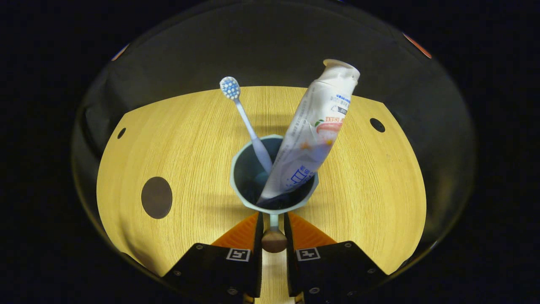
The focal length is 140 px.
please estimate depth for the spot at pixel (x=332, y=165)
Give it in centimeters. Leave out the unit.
20.8
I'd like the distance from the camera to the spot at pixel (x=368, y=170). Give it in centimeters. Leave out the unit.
20.3
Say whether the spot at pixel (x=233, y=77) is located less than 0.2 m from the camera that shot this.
No.
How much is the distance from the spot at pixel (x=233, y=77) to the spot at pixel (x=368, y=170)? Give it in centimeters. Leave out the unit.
38.6
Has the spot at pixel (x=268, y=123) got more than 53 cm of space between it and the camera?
No.
